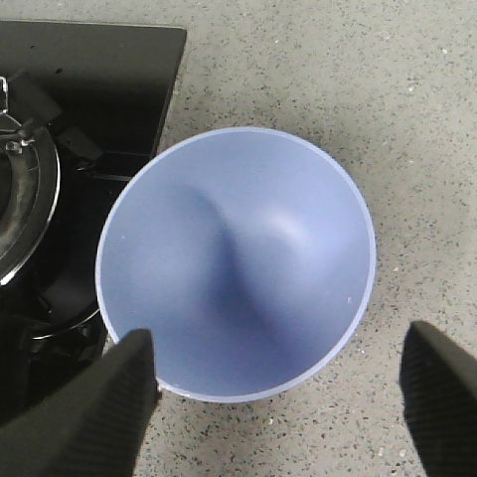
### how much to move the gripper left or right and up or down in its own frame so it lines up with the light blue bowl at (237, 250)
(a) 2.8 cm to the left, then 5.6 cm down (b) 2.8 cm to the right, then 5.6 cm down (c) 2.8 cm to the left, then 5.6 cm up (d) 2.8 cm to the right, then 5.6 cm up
a

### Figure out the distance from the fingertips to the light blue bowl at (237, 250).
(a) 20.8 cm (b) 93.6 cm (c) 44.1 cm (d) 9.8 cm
a

